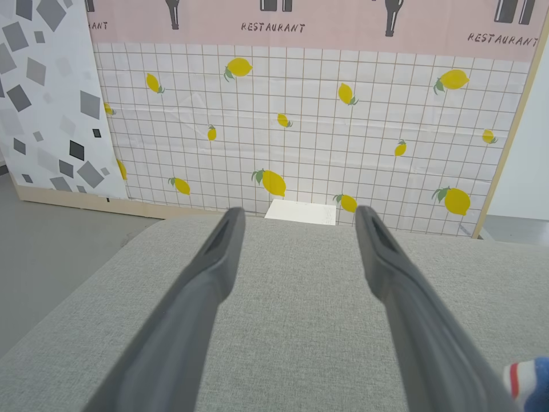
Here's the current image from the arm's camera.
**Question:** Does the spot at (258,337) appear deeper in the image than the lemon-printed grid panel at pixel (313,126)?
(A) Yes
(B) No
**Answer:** B

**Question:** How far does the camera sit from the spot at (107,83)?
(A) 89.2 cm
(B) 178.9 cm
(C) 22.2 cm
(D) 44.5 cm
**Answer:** A

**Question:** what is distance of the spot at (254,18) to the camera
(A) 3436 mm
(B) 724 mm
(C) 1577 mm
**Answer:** B

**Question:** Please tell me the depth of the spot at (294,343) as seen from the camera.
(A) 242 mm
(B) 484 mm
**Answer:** A

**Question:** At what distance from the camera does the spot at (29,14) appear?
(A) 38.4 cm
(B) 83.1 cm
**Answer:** B

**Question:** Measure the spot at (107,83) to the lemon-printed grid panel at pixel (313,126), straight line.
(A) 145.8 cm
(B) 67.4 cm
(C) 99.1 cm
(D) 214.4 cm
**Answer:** B

